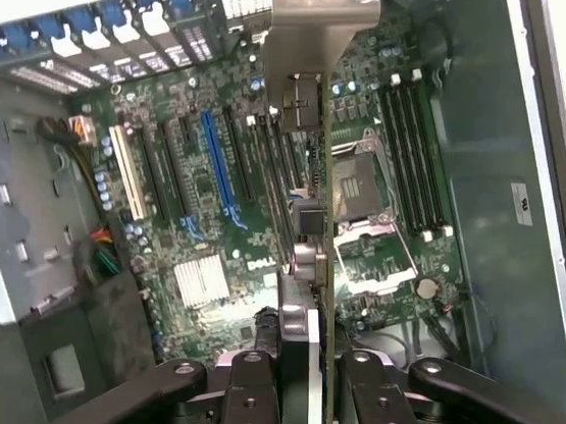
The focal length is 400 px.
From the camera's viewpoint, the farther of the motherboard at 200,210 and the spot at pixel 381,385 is the motherboard at 200,210.
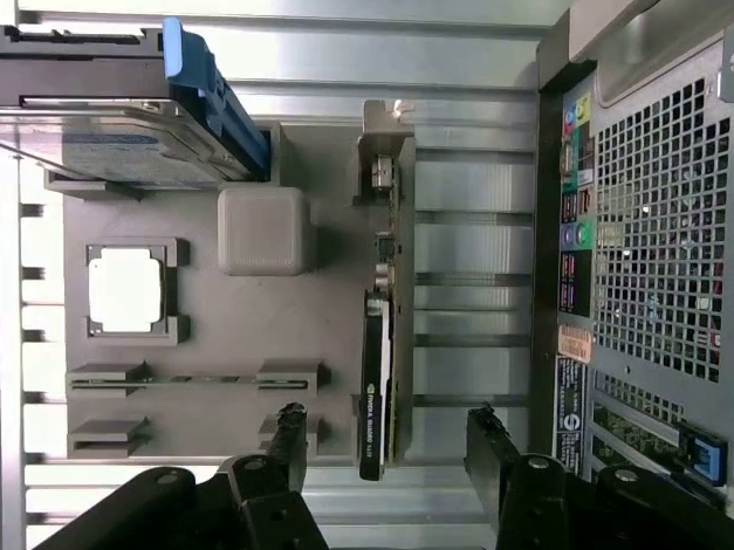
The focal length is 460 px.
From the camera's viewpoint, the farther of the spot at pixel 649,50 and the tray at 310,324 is the tray at 310,324.
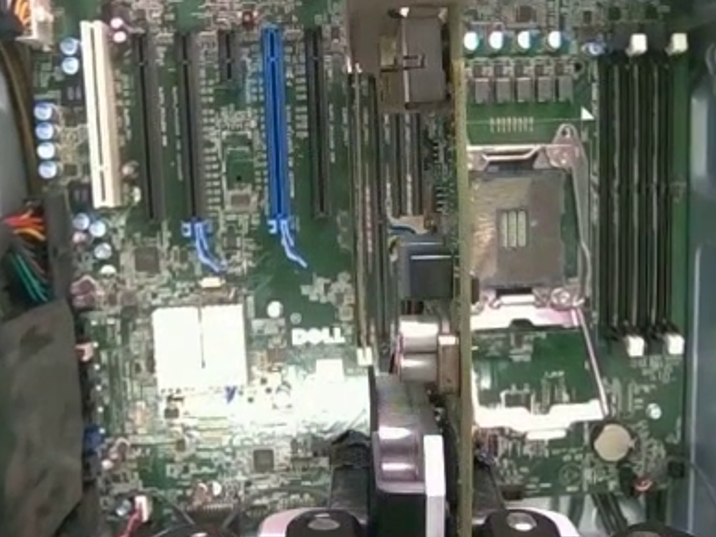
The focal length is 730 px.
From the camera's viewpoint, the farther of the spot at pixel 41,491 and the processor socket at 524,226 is the processor socket at 524,226.
